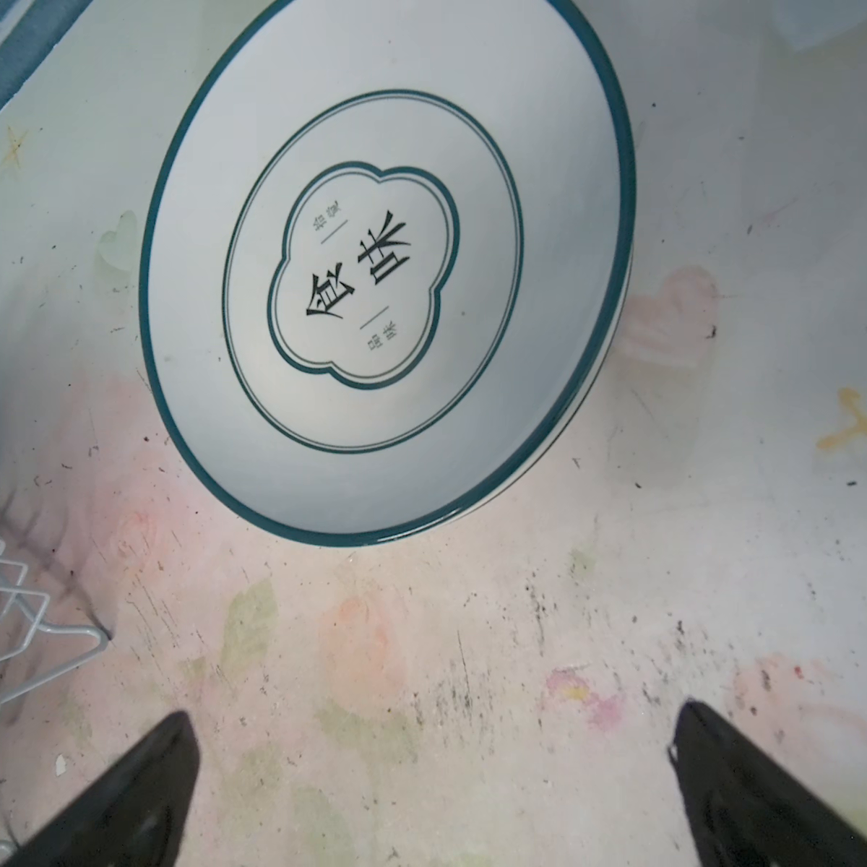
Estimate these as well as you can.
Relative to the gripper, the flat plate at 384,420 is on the left.
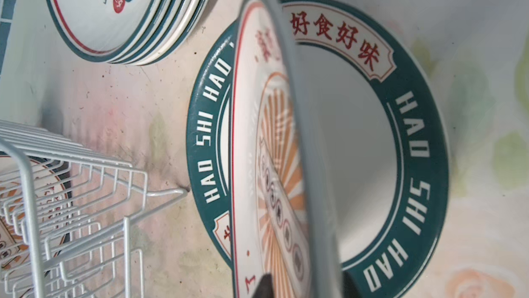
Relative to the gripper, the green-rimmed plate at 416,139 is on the right.
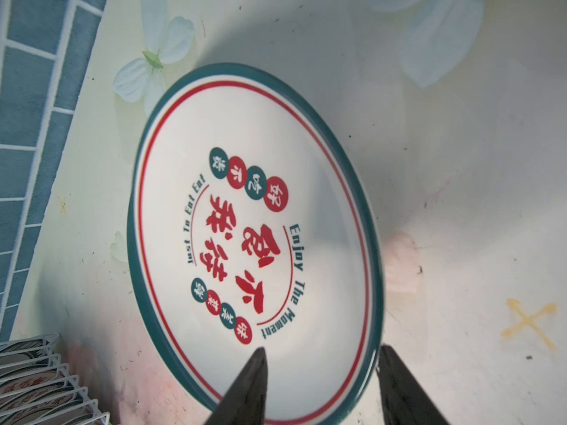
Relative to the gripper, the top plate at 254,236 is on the left.
